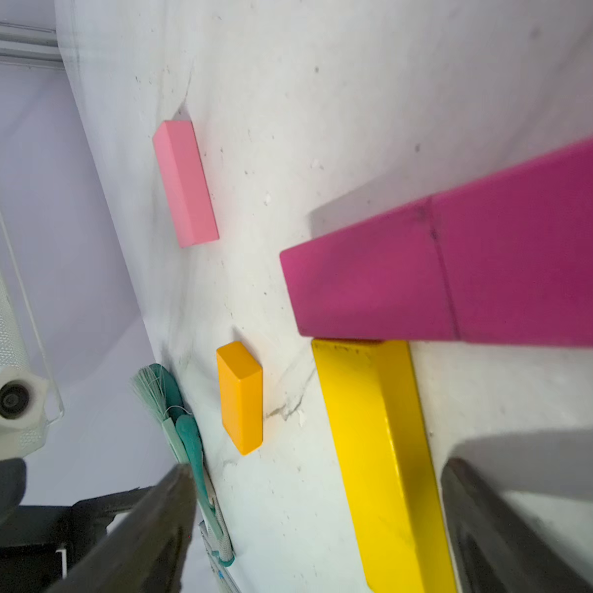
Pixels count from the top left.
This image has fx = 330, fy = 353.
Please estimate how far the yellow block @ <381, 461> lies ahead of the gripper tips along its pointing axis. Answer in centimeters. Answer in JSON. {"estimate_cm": 0.7}
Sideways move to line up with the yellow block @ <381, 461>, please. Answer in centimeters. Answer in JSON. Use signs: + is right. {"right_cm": 1.9}
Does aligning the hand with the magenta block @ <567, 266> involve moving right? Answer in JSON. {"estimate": true}
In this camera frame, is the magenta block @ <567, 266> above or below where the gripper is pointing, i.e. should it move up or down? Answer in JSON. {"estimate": "up"}
